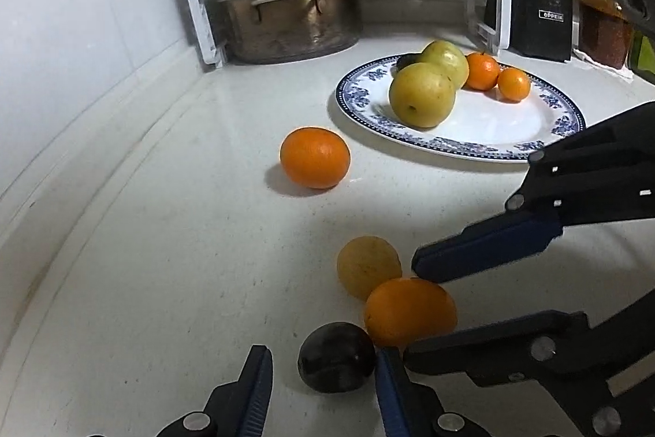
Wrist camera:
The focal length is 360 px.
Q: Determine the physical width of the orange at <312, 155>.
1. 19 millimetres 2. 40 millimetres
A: 2
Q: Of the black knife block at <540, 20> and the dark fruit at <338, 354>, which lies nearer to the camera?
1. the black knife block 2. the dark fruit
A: 2
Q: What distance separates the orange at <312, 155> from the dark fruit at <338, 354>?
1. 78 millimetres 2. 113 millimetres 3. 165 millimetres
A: 2
